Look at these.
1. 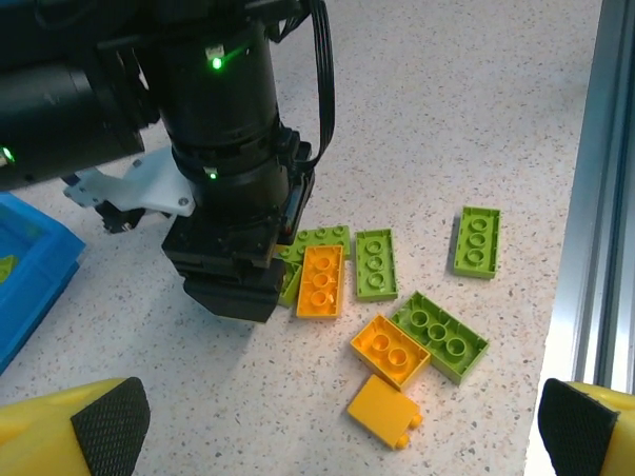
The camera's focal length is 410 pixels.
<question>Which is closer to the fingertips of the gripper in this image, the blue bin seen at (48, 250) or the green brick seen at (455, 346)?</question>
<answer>The green brick.</answer>
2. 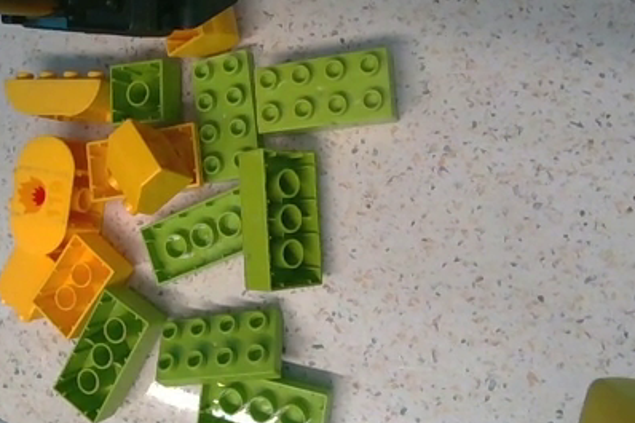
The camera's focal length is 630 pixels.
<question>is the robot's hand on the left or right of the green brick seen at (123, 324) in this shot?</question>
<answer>Right.</answer>
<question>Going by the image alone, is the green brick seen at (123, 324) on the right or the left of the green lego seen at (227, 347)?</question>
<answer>Left.</answer>
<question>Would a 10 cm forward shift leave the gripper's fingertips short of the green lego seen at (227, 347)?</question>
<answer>Yes.</answer>
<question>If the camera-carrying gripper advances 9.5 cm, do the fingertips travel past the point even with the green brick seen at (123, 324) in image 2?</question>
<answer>No.</answer>
